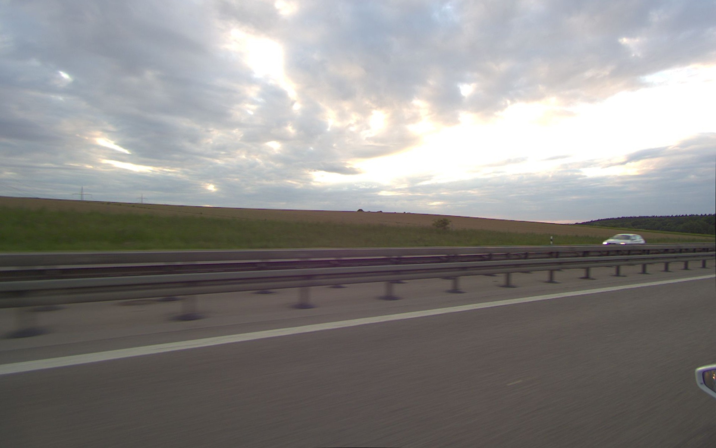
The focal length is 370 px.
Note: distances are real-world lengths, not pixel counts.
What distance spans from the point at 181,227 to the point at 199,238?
399 cm

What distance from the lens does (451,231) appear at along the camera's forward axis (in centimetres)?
4038

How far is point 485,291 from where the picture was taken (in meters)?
8.95

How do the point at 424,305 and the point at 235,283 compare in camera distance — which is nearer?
the point at 235,283

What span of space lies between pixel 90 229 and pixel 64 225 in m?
2.30

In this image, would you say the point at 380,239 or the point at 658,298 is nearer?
the point at 658,298

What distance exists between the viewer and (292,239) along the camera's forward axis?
2714 cm

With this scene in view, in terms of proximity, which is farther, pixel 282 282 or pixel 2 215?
pixel 2 215

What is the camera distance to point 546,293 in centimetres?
858

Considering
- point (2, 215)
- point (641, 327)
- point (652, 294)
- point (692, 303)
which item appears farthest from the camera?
point (2, 215)

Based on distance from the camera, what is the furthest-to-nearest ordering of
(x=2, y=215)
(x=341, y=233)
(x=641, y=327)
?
(x=341, y=233) → (x=2, y=215) → (x=641, y=327)

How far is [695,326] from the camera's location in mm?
5861

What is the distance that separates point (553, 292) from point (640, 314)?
2.22m

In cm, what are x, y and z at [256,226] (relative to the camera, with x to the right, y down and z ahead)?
(-849, -3, 2976)

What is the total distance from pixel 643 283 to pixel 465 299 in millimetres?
6649

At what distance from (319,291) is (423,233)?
30839 mm

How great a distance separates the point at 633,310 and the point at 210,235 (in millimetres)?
22466

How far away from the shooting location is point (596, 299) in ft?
26.2

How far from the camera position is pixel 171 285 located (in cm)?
553

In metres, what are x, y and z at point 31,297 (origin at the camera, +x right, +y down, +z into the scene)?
(-4.20, 0.86, 4.69)

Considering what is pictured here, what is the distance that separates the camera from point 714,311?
696 centimetres

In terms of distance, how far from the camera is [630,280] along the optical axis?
1129 cm

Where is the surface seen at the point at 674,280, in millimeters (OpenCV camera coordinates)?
(9832, 1613, 11512)
